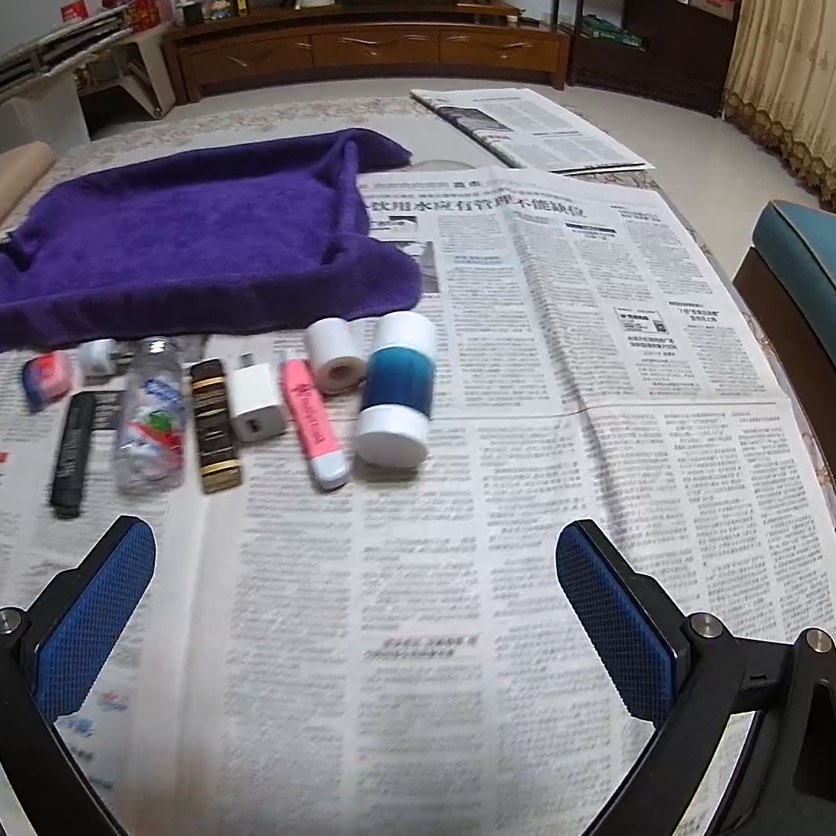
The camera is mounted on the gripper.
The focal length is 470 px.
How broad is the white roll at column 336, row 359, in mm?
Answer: 27 millimeters
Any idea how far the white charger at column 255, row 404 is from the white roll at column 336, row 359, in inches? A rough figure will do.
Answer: 2 inches
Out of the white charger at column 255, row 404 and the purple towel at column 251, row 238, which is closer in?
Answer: The white charger
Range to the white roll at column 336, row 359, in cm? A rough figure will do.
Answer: 24 centimeters
